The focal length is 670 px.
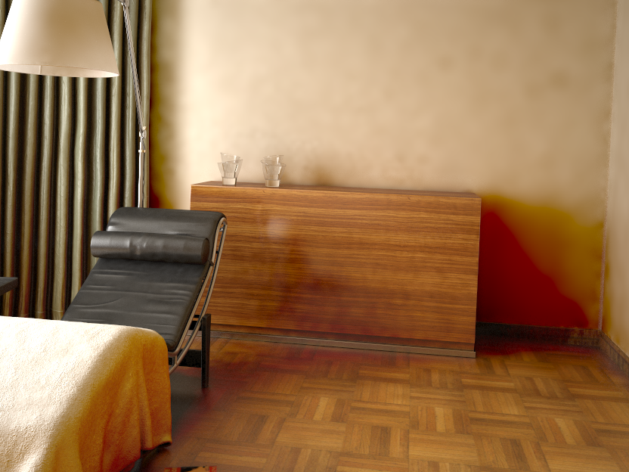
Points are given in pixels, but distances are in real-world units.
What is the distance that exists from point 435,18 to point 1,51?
261cm

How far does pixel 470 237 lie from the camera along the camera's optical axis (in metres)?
3.73

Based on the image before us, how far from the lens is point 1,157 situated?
3.68 meters

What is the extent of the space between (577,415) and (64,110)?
3.15m

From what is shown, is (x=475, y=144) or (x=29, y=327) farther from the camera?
(x=475, y=144)

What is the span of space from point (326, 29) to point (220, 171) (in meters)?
1.12

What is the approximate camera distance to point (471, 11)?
13.0 ft

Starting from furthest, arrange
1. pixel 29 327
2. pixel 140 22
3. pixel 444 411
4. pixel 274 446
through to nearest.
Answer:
pixel 140 22
pixel 444 411
pixel 274 446
pixel 29 327

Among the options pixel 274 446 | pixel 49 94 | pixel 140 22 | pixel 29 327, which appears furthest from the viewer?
pixel 140 22

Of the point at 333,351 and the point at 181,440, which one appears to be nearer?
the point at 181,440

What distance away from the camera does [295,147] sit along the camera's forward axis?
4250mm

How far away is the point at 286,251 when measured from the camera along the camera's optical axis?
3.90 meters

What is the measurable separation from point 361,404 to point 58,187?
2175 mm

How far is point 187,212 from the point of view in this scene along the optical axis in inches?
135

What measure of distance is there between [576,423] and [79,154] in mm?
2992

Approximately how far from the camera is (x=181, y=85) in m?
4.30

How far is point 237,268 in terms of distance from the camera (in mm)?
3952

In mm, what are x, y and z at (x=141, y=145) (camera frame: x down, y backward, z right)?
(-497, -3654, -952)

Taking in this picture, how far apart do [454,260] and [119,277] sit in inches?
70.8

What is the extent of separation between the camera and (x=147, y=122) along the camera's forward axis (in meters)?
4.14

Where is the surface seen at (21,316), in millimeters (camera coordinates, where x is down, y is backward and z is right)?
(459, -3940, -1691)

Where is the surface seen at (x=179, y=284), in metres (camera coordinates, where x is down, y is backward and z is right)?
(0.22, -3.16, -0.63)

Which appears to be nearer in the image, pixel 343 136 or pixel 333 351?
pixel 333 351
